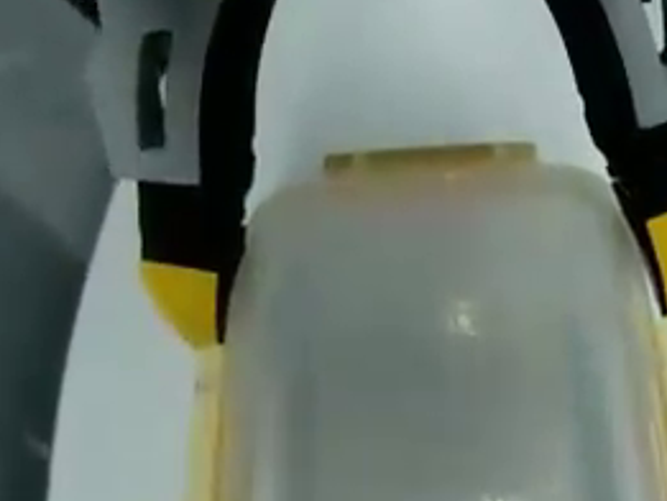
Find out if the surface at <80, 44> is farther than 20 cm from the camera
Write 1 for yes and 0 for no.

1

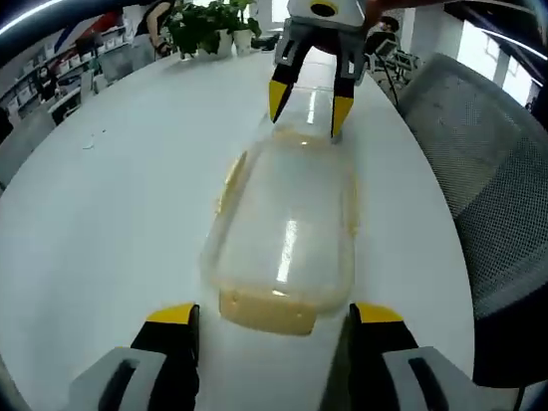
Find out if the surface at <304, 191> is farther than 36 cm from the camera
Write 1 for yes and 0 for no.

0

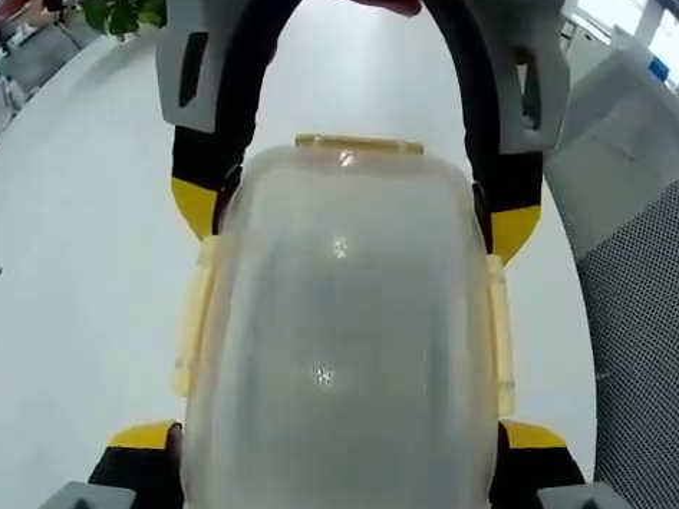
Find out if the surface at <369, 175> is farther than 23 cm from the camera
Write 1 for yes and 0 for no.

0

